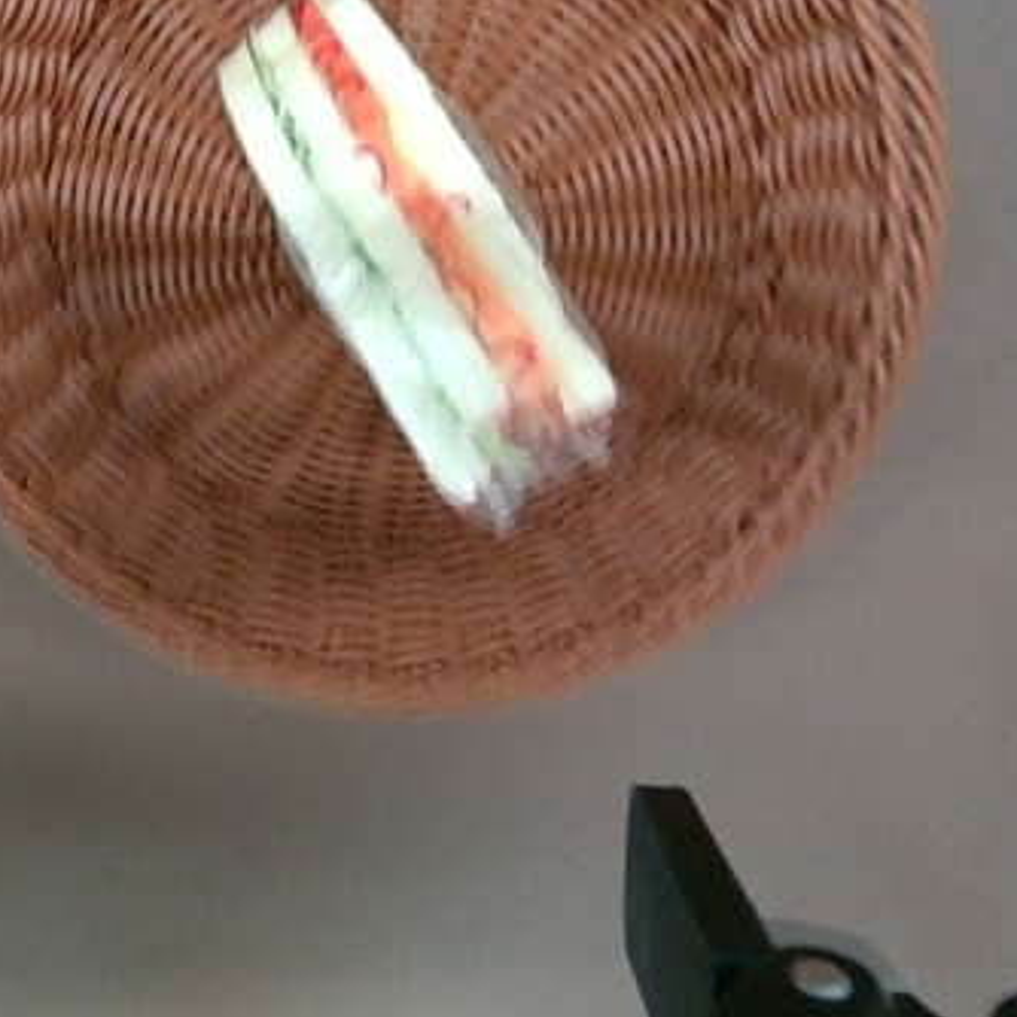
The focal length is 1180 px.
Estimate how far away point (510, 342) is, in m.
0.272
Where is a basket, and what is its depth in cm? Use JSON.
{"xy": [68, 443], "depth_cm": 37.1}
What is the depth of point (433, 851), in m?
0.459
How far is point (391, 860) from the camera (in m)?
0.460
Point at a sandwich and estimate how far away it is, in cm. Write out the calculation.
Pixel: (415, 281)
Edge pixels: (323, 305), (506, 191)
Apparent size = sqrt((506 - 323)^2 + (305 - 191)^2) = 216 px
Real size ≈ 5.2 cm
Distance from the camera = focal length * real size / apparent size = 1180 * 5.2 / 216 = 28.4 cm
